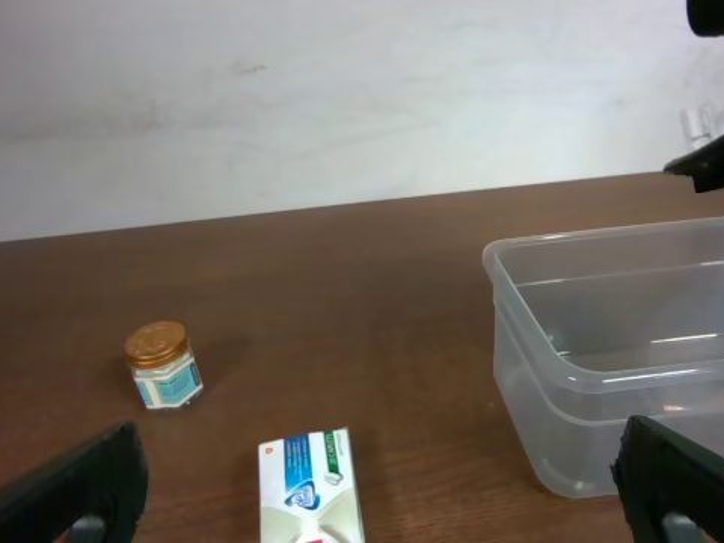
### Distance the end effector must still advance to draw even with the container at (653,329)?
Approximately 0.223m.

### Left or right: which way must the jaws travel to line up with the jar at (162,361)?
Easy: left.

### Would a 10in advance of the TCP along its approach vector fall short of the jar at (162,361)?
no

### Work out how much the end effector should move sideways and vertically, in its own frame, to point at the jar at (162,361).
The gripper should go 0.146m left and 0.119m down.

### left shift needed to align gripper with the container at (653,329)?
no

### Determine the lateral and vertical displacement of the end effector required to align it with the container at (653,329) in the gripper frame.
You'd move 0.190m right and 0.116m down.

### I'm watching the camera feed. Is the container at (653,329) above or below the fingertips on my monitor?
In the photo, the container at (653,329) is above the fingertips.

